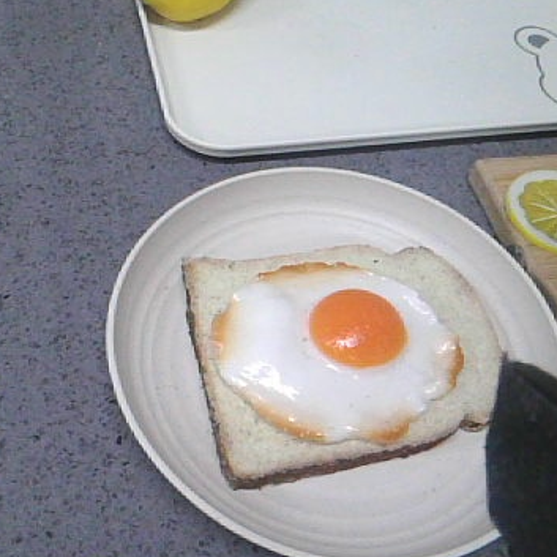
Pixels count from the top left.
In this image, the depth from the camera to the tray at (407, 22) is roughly 536 millimetres.
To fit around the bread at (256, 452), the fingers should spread 134 millimetres.
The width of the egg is 89 millimetres.
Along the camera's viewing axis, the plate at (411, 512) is 305 millimetres out.
